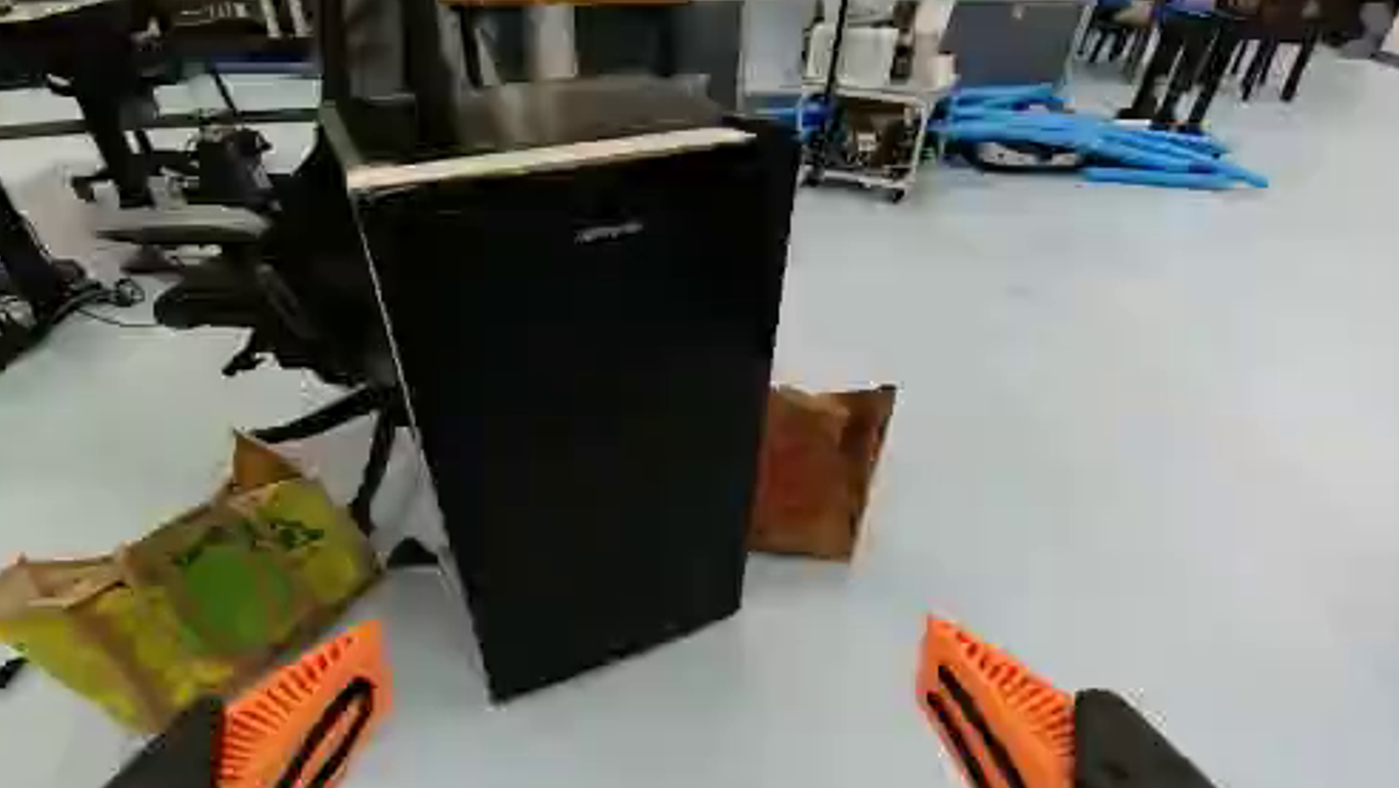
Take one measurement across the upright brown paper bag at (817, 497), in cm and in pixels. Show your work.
Real size: about 32.9 cm
Endpoints: (809, 557), (833, 391)
Size in the image = sqrt((833 - 809)^2 + (557 - 391)^2) = 168 px
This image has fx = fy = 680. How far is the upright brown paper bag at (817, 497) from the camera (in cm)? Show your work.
Distance from the camera = focal length * real size / size in the image = 680 * 32.9 / 168 = 133.2 cm
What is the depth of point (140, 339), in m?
2.038
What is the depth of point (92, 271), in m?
2.425
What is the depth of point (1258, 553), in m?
1.349
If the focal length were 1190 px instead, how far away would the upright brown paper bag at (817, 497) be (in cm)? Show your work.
Distance from the camera = focal length * real size / size in the image = 1190 * 32.9 / 168 = 233.0 cm
